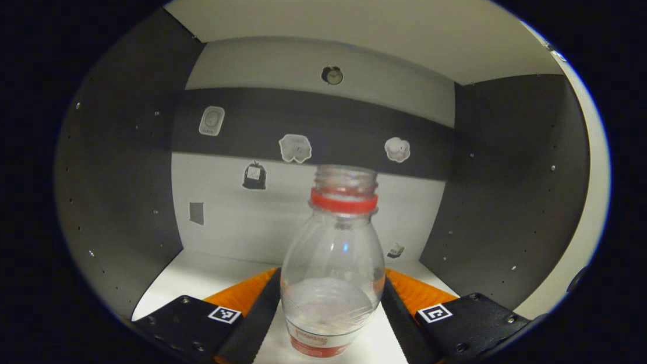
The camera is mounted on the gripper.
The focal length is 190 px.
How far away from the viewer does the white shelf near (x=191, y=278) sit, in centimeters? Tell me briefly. From where the picture was taken, the white shelf near (x=191, y=278) is about 20.8 centimeters away.
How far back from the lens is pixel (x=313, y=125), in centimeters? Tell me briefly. The z-distance from the camera to pixel (x=313, y=125) is 24.5 centimeters.
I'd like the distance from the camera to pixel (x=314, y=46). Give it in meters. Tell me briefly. The estimated depth of pixel (x=314, y=46) from the camera is 0.210 meters.
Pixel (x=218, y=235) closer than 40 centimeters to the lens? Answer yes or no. Yes.
